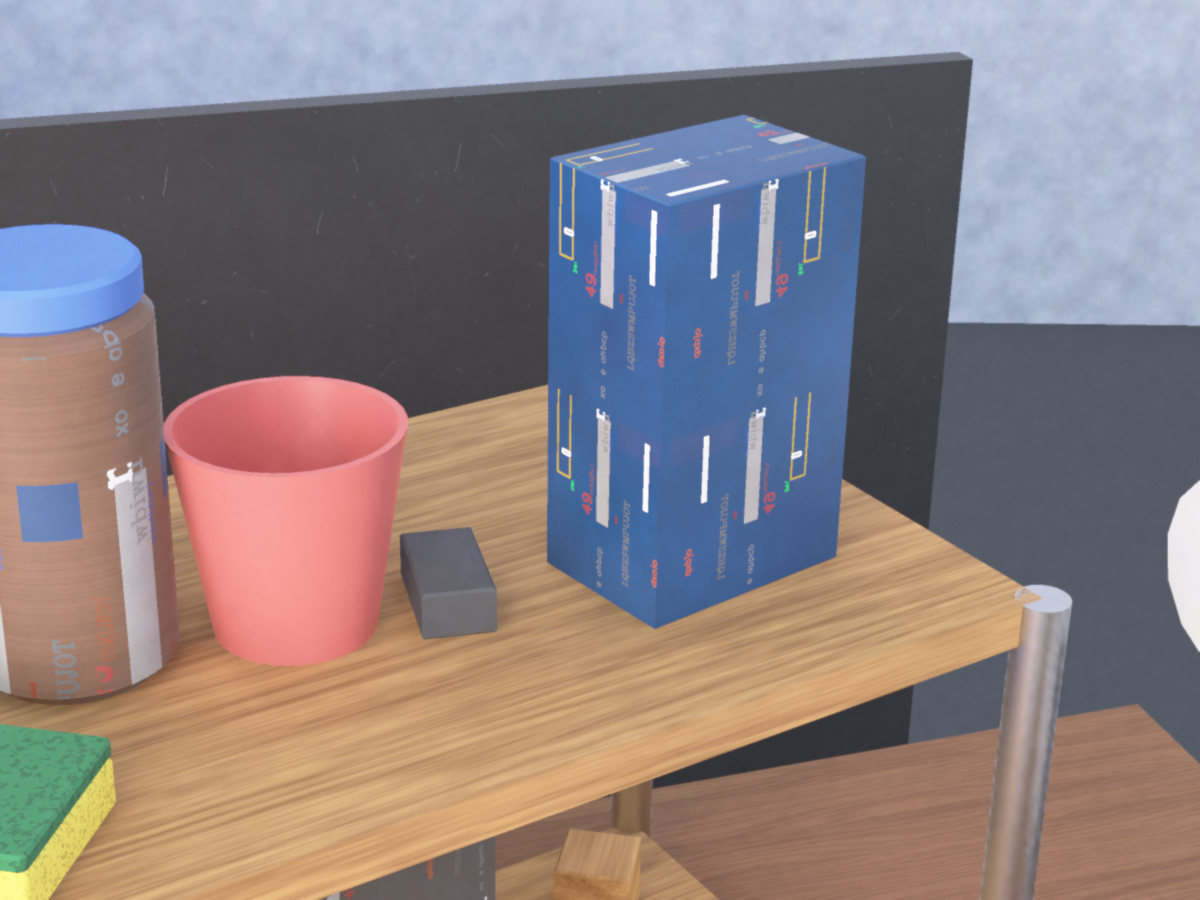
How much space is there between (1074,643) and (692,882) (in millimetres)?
1868

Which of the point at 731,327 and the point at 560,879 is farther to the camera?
the point at 560,879

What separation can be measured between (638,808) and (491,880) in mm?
278

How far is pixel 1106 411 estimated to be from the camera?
350.6 centimetres

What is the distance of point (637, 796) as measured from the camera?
1.066 metres

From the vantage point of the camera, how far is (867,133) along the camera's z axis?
1350mm

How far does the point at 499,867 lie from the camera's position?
1076 millimetres

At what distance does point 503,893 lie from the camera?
40.48 inches

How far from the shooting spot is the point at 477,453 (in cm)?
88.2

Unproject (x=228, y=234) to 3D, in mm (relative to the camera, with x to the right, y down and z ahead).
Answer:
(-220, -127, 1242)

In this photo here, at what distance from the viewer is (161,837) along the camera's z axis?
634 millimetres

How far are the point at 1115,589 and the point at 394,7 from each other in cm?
157.8

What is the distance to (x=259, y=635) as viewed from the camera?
0.719m

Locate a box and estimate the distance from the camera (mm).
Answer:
[699, 361], 718 mm

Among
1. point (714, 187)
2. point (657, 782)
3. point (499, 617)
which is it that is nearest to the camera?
point (714, 187)

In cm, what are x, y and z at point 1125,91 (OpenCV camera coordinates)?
(92.0, -62.8, 367.8)

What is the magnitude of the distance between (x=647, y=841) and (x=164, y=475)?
45.2 cm

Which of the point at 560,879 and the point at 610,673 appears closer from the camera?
the point at 610,673
